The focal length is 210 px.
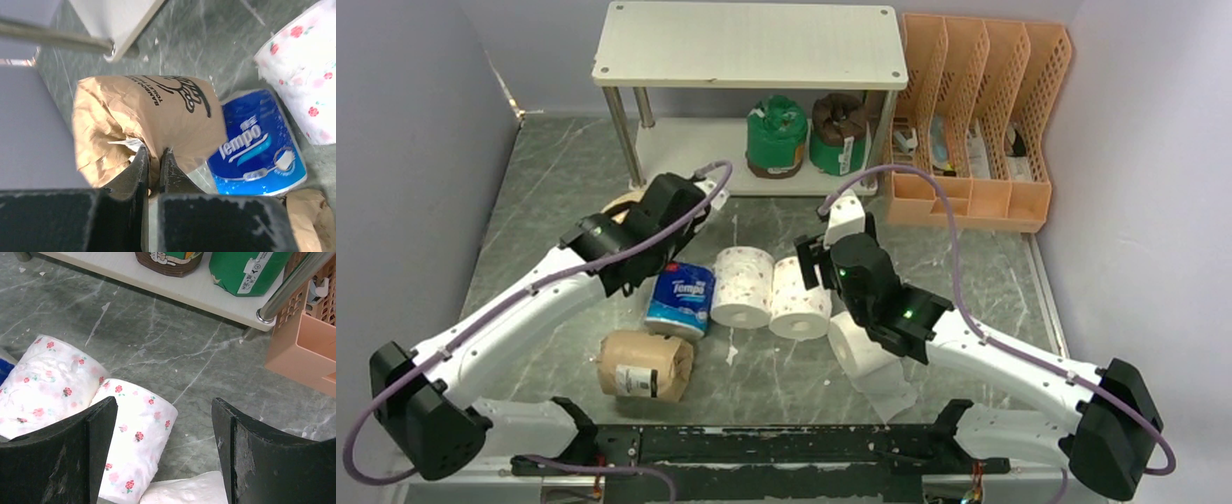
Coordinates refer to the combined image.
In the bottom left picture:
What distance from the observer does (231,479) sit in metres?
0.106

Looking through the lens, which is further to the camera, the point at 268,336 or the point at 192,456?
the point at 268,336

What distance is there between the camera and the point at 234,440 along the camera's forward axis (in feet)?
0.332

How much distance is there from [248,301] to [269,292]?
4.8 centimetres

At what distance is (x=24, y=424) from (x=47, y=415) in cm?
2.2

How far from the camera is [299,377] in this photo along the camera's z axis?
0.363 m

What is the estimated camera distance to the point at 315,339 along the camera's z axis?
0.348 m

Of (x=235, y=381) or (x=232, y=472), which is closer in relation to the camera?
(x=232, y=472)

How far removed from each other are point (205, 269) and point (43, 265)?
31.2 cm

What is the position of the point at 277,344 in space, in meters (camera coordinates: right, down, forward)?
(0.185, -0.057, 0.359)

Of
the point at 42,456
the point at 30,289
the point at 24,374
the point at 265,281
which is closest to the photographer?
the point at 42,456

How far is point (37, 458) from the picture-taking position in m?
0.058

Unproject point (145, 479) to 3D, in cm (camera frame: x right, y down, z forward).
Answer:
(-2.9, 11.0, 21.9)

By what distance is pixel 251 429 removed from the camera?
0.283 feet

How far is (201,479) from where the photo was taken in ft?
0.821

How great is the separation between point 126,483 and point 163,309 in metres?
0.305

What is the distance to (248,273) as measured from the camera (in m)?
0.295

